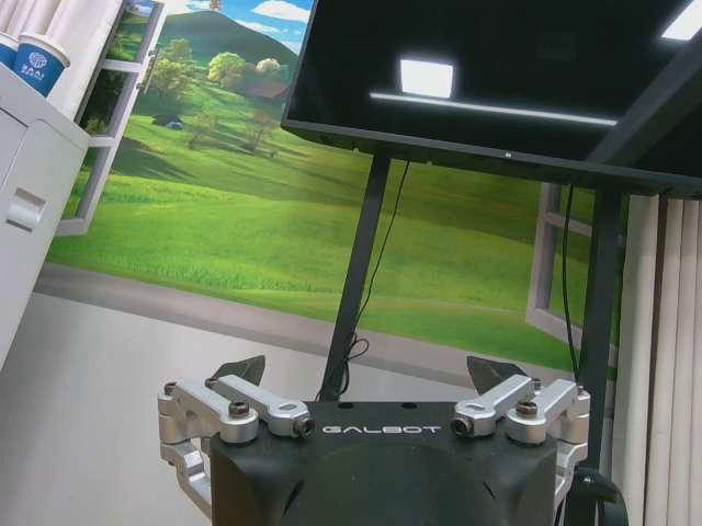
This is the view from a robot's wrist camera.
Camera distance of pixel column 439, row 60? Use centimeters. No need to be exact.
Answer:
91 cm.
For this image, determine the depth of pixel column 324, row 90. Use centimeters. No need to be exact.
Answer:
The depth is 92 cm.
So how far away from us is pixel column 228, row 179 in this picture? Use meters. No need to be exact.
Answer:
I'd estimate 1.15 m.
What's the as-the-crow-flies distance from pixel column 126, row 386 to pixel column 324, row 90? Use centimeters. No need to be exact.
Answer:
The distance is about 84 cm.
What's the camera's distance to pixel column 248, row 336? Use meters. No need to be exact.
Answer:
Pixel column 248, row 336 sits about 1.05 m away.
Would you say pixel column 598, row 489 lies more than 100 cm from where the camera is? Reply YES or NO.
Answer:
NO.
